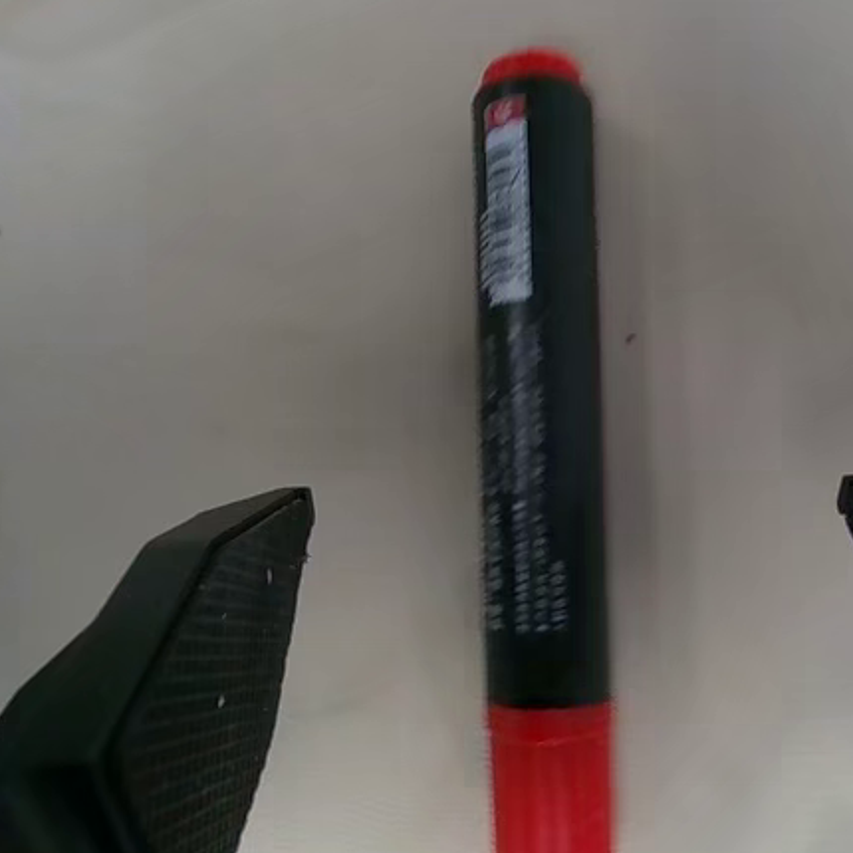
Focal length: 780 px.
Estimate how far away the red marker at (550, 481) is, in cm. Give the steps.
Physical size ≈ 1.9 cm
Endpoints: (483, 483), (604, 480)
Size in pixels = sqrt((604 - 483)^2 + (483 - 480)^2) = 121 px
Distance from the camera = focal length * physical size / size in pixels = 780 * 1.9 / 121 = 12.2 cm
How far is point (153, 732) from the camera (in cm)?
6.0
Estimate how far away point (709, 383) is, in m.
0.12
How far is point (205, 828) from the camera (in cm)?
6.8
